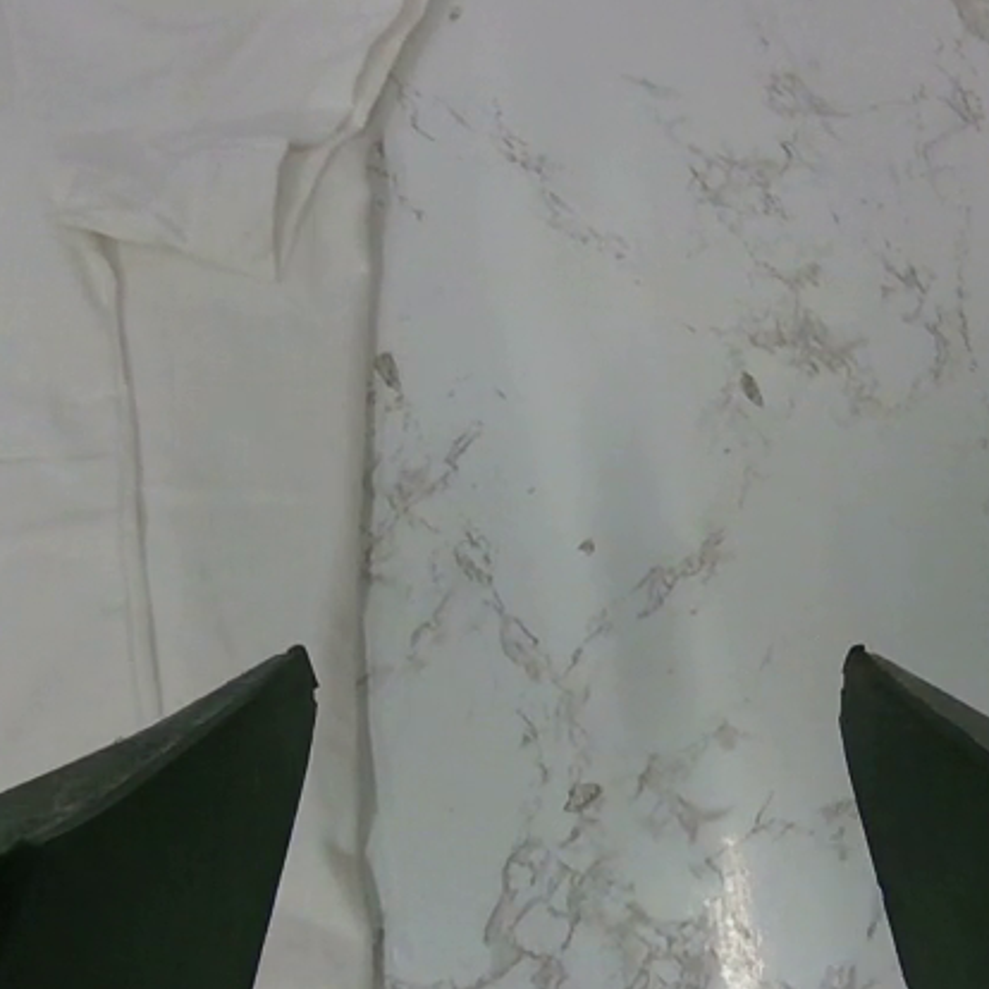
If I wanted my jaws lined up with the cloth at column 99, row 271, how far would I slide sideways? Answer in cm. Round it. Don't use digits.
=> left: seventeen centimetres
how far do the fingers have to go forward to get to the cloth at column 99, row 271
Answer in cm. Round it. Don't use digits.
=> twenty-one centimetres
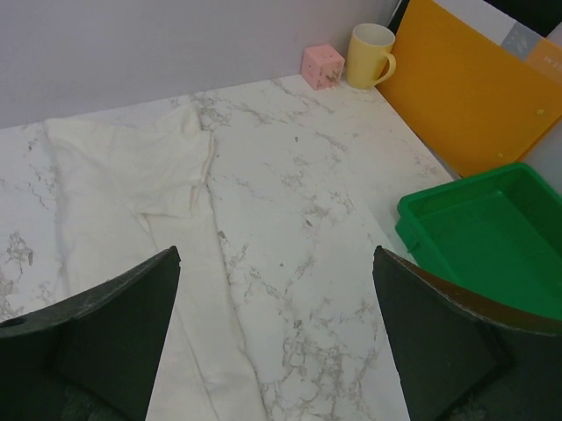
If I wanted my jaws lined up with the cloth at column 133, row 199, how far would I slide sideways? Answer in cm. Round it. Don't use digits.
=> left: twenty-one centimetres
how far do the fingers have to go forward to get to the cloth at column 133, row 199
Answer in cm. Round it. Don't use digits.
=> twenty-five centimetres
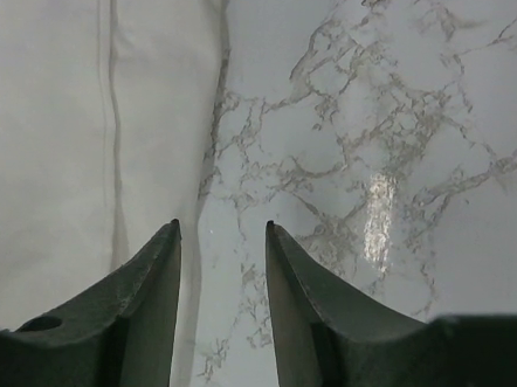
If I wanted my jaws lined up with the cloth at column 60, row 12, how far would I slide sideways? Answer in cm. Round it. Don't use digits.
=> left: eight centimetres
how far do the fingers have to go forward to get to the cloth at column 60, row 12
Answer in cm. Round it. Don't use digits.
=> fourteen centimetres
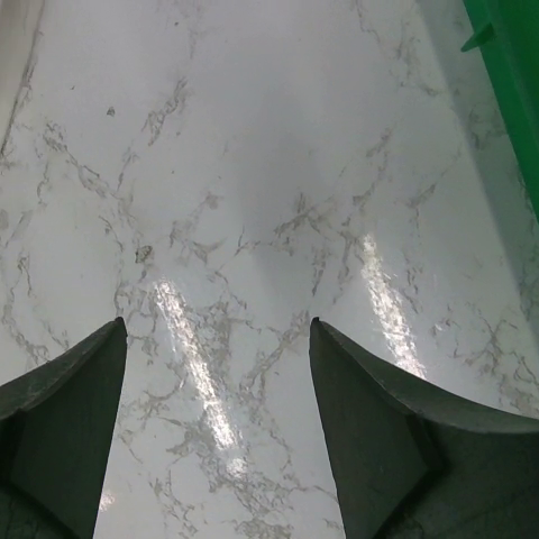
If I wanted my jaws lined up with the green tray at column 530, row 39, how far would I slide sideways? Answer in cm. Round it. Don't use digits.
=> right: eleven centimetres
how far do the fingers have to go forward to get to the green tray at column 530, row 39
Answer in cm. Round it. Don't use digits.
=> eight centimetres
